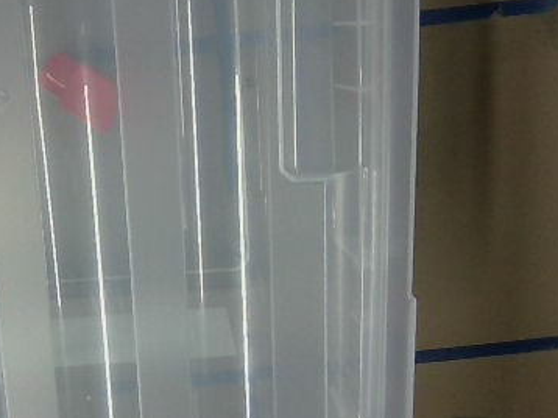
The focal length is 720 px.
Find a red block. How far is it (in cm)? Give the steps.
Pixel: (81, 88)
Edges: (46, 67), (117, 114)
Apparent span = sqrt((117 - 46)^2 + (114 - 67)^2) = 85 px
Physical span ≈ 4.5 cm
Depth = focal length * physical span / apparent span = 720 * 4.5 / 85 = 38.1 cm
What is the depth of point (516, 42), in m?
0.469
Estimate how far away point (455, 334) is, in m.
0.514
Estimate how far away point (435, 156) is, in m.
0.486
